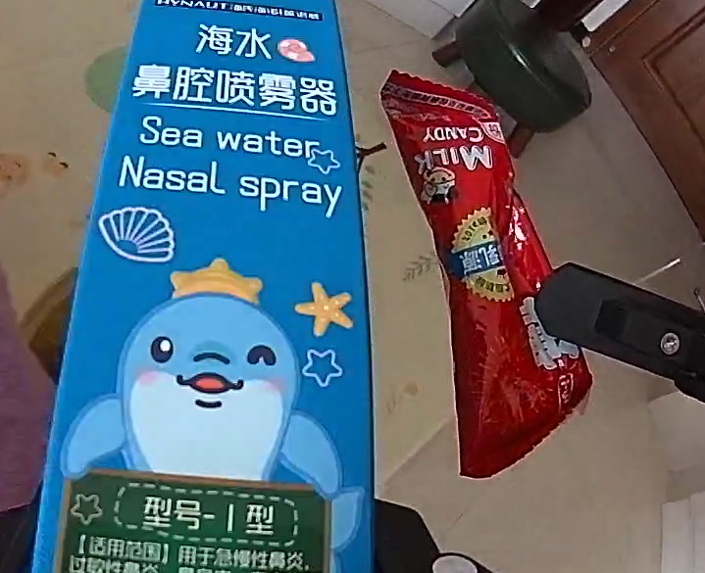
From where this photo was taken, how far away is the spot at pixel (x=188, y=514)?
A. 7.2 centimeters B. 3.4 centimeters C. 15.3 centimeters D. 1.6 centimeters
A
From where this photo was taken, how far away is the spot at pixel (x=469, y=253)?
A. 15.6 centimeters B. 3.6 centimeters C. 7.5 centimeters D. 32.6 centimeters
A
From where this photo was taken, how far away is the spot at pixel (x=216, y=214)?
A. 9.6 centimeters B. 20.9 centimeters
A
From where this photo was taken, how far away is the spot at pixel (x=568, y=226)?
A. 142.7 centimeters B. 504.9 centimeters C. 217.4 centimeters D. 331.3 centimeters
A
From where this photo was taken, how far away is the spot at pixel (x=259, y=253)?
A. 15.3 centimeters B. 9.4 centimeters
B
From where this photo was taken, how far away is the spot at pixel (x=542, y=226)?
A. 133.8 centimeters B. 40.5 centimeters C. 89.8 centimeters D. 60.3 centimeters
A
